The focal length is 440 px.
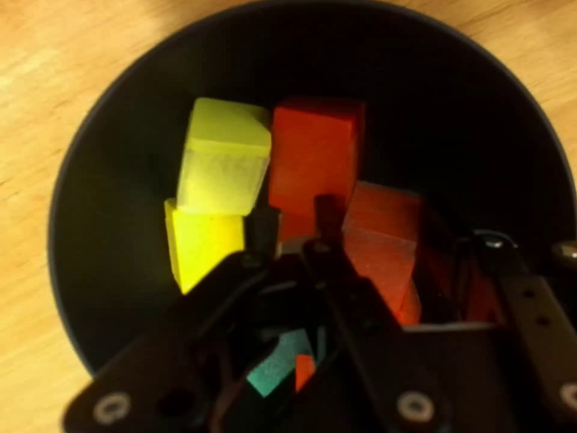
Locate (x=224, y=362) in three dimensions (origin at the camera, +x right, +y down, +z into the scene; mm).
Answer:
(-15, 34, 103)

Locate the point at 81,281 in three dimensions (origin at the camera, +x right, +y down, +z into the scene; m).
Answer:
(-0.070, 0.022, 0.157)

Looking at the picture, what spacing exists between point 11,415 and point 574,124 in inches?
12.21

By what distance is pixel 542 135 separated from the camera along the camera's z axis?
5.28 inches

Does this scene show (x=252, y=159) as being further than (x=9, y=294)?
No

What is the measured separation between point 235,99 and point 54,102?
3.16 inches

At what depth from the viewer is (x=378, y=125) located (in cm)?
18.8

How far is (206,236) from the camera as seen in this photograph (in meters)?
0.184

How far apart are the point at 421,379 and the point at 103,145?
0.401ft

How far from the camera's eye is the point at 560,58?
176mm

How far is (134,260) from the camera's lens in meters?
0.182

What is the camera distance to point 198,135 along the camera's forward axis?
161 mm

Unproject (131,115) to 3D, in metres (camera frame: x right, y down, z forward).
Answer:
(-0.051, -0.033, 0.150)

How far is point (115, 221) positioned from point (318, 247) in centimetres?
8.6

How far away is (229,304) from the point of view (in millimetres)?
104

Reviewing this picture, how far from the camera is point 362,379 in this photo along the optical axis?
0.237 ft

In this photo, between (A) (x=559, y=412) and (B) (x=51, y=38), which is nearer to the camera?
(A) (x=559, y=412)

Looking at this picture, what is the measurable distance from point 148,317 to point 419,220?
0.378 ft

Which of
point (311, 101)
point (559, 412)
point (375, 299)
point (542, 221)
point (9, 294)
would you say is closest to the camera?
point (559, 412)

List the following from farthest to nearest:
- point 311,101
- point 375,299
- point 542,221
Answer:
point 311,101 > point 542,221 > point 375,299

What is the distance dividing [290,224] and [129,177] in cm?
6.4

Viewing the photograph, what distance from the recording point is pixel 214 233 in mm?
184

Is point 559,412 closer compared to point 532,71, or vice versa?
point 559,412
